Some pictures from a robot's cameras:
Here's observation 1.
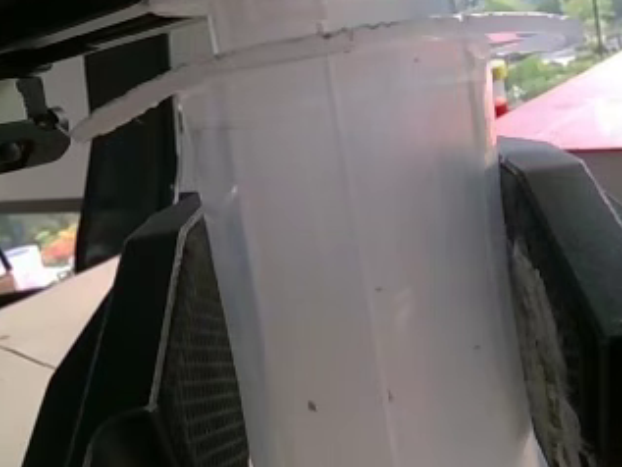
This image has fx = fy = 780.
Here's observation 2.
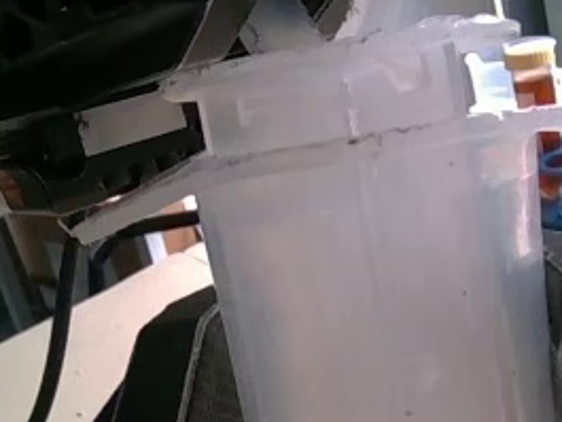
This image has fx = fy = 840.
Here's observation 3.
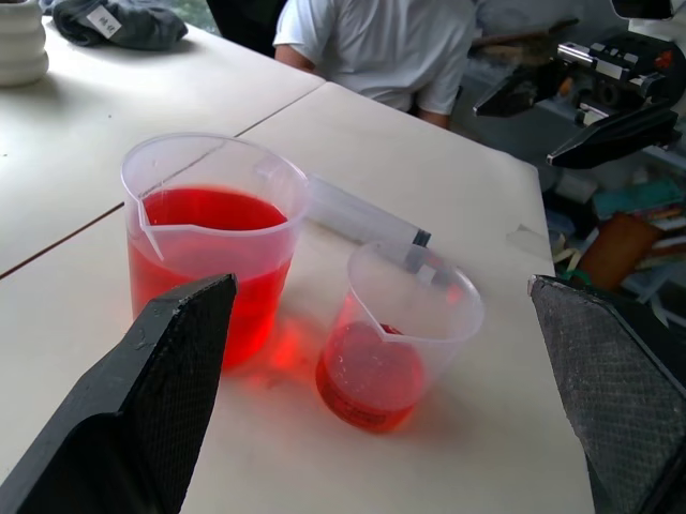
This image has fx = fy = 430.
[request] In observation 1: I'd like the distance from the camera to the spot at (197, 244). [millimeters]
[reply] 88
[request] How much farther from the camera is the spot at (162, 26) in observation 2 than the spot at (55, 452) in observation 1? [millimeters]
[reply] 29
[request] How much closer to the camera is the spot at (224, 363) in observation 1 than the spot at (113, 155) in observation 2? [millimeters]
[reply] 38
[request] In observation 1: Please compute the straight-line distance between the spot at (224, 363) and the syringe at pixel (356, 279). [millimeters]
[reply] 19
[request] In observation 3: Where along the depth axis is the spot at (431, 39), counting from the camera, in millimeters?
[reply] 1003
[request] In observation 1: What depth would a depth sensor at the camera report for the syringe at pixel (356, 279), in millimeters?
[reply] 81
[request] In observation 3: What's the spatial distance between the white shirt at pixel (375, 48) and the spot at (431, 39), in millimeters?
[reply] 145
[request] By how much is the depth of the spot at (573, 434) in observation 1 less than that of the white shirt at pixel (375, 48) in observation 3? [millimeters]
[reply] 901
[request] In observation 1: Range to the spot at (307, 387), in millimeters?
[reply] 86
